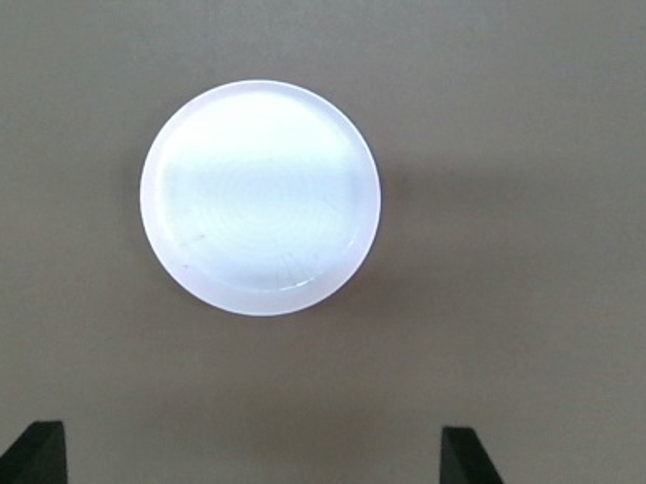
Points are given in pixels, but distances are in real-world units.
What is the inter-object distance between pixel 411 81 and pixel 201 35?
0.537ft

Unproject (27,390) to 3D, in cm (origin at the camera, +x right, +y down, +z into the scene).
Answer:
(-25.6, 12.9, 54.8)

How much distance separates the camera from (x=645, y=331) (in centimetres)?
54.0

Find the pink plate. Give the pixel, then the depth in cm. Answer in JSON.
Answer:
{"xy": [261, 196], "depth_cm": 50.6}

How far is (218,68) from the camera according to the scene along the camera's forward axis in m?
0.482

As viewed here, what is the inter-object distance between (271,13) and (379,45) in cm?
8.6

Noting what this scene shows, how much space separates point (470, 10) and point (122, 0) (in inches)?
10.34

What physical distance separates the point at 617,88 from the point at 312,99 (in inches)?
9.23

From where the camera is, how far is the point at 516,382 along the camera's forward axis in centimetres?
55.0

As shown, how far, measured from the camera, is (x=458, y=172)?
50.5cm

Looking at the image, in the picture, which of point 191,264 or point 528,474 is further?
point 528,474

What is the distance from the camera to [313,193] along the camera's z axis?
0.506m

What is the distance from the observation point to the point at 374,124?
0.495m

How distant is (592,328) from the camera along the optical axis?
539 millimetres

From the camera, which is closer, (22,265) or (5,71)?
(5,71)

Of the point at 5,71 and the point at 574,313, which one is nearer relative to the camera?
the point at 5,71

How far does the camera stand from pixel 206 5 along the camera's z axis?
0.470m

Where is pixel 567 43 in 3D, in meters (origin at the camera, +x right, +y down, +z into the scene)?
(0.185, -0.151, 0.481)
